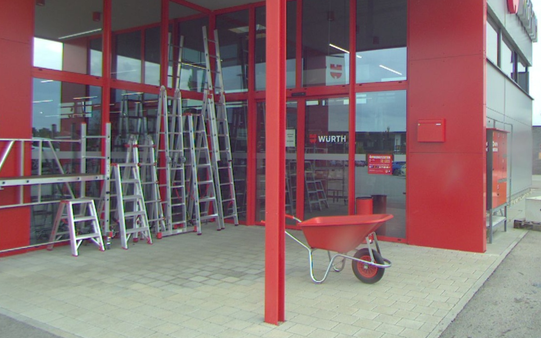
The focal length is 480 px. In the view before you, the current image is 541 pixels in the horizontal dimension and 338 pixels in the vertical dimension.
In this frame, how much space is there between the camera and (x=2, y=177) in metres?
5.83

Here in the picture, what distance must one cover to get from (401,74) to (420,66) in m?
0.30

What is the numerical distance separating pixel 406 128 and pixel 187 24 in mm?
5826

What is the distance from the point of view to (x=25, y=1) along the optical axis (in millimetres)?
6384

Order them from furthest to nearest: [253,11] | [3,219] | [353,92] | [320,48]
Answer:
[320,48]
[353,92]
[3,219]
[253,11]

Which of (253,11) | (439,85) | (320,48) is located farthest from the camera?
(320,48)

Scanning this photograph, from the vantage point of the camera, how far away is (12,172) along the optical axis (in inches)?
252

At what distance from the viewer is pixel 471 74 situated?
6.56 meters

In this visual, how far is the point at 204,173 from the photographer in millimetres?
9425

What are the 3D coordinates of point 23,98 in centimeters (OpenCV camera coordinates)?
(-326, -91, 645)

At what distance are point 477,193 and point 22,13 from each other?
6.59 meters

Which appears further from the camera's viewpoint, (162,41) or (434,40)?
(162,41)

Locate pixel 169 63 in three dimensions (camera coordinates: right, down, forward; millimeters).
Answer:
(-2097, -2131, 9986)

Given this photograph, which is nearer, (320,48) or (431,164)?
(431,164)

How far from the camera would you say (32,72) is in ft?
21.6

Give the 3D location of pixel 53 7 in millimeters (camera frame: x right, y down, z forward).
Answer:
(-4307, -3096, 9549)

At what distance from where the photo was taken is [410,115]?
705 cm

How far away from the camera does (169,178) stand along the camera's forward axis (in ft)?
27.6

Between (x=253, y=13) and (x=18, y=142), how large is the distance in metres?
4.18

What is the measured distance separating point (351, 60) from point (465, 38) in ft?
5.96

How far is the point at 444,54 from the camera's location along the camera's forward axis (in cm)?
675

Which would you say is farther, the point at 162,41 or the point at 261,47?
the point at 162,41

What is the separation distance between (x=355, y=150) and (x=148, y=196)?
3.51 m
